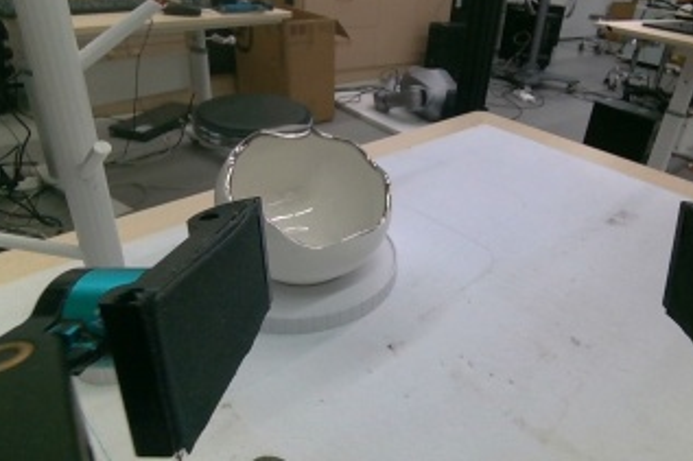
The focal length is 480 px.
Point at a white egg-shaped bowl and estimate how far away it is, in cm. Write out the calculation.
Location: (322, 184)
Edges: (259, 131), (359, 266)
Span in pixels = sqrt((359 - 259)**2 + (266 - 131)**2) = 168 px
Real span ~ 13.1 cm
Distance = focal length * real span / span in pixels = 480 * 13.1 / 168 = 37.4 cm
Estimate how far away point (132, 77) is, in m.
2.080
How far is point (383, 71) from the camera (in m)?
3.400
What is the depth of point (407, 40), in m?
3.435
